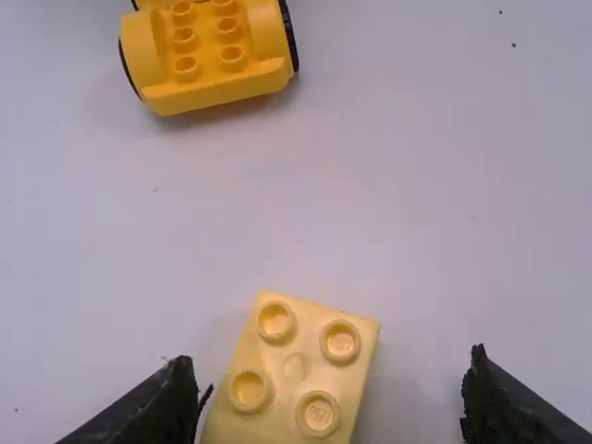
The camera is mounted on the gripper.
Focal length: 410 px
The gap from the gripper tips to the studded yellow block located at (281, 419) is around 1.3 centimeters.
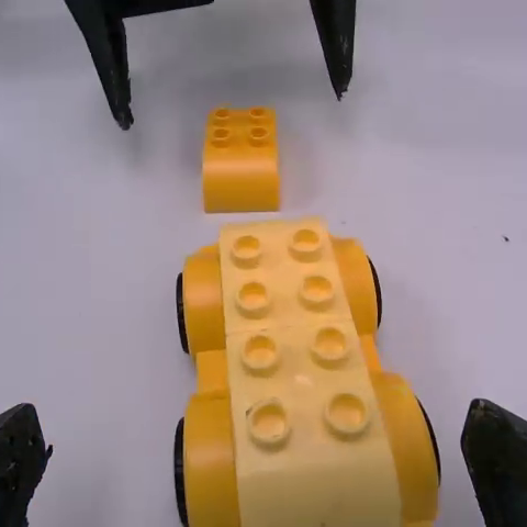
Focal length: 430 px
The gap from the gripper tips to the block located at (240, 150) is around 12.0 centimeters.
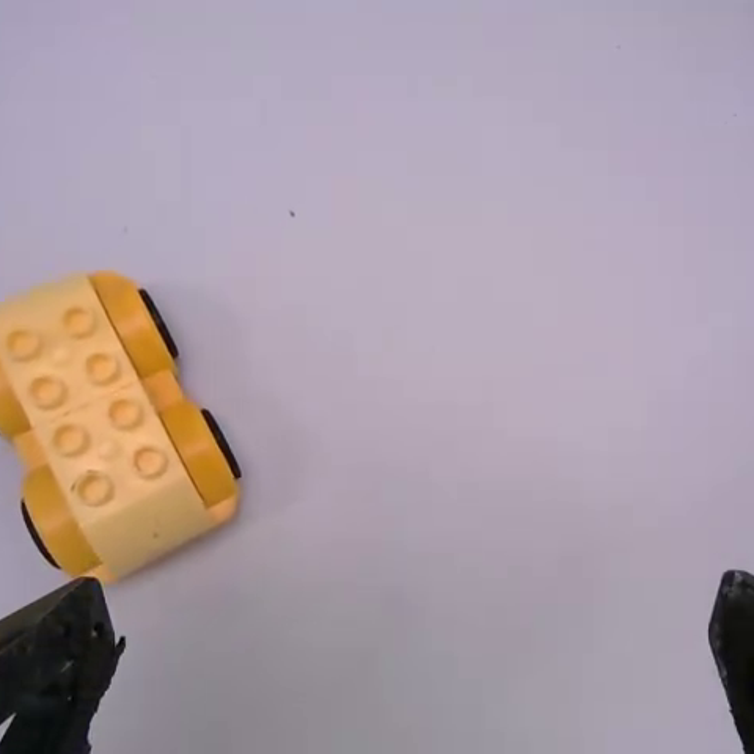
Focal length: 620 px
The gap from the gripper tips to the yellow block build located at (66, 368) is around 13.6 centimeters.
